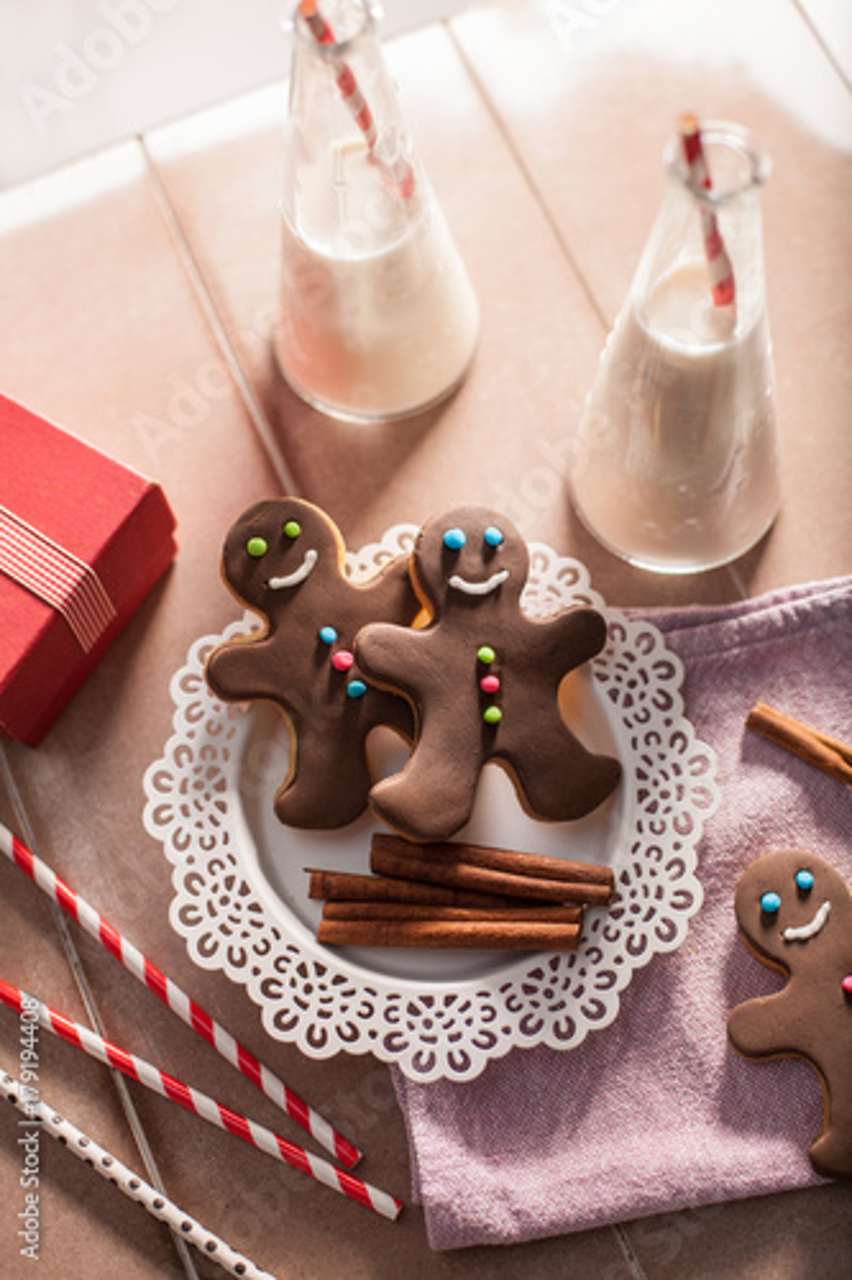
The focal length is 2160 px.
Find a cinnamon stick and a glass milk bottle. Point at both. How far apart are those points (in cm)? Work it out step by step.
Cinnamon stick: pixel (449, 933), depth ≈ 73.9 cm
Glass milk bottle: pixel (689, 380), depth ≈ 70.9 cm
Difference in the image plane ≈ 20.1 cm
Depth difference = 73.9 - 70.9 = 3.0 cm
Total distance = √(difference in the image plane² + depth difference²) = √(20.1² + 3.0²) = 20.3 cm
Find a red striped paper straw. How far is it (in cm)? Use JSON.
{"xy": [707, 216], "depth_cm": 66.8}
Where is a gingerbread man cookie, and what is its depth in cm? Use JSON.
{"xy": [482, 684], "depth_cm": 73.5}
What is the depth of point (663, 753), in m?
0.76
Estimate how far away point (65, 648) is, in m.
0.77
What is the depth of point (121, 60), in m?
0.95
